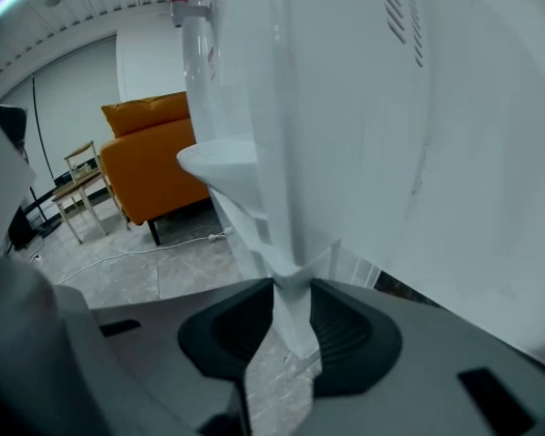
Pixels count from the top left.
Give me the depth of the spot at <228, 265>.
607 mm
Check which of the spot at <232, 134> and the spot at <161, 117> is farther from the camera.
the spot at <161, 117>
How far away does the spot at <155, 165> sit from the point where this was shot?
595 mm
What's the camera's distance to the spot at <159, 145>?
567 mm
